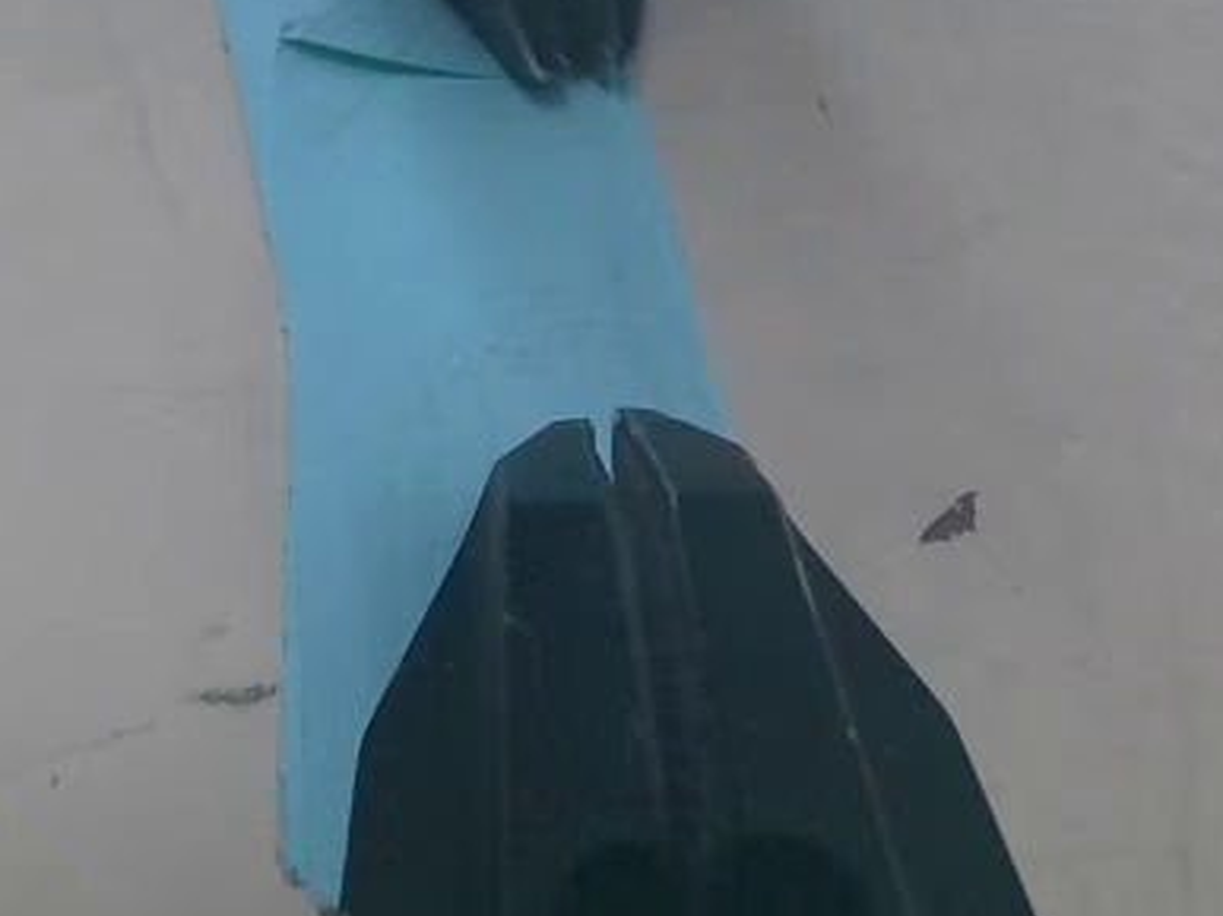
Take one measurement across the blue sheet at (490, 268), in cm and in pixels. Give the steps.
Real size ~ 3.7 cm
Edge pixels: (279, 290), (676, 250)
Size in the image = sqrt((676 - 279)**2 + (290 - 250)**2) = 399 px
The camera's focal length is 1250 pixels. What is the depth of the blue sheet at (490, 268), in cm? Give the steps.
Depth = focal length * real size / size in the image = 1250 * 3.7 / 399 = 11.6 cm
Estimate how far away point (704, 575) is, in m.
0.072
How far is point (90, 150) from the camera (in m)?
0.120
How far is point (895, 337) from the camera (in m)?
0.120
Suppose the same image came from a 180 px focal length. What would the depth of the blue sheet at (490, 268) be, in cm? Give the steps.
Depth = focal length * real size / size in the image = 180 * 3.7 / 399 = 1.7 cm
